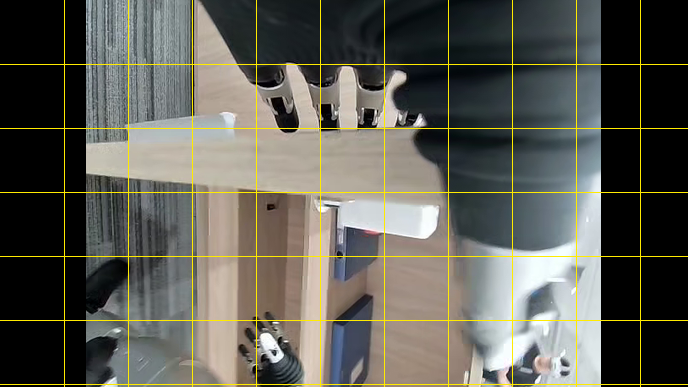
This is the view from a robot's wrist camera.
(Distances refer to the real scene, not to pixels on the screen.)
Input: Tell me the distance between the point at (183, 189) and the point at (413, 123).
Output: Approximately 82.7 centimetres.
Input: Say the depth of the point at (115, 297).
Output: Approximately 65.4 centimetres.
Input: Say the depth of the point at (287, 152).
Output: Approximately 12.3 centimetres.
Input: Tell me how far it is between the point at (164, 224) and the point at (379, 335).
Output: Approximately 75.0 centimetres.
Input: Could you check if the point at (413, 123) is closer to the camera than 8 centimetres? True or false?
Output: False.
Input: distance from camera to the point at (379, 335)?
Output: Approximately 87.4 centimetres.
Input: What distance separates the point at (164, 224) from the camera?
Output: Approximately 75.1 centimetres.
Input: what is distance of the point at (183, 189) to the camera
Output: Approximately 79.1 centimetres.
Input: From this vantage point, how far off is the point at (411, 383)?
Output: Approximately 82.9 centimetres.
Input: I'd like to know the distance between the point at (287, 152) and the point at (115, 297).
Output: Approximately 80.7 centimetres.
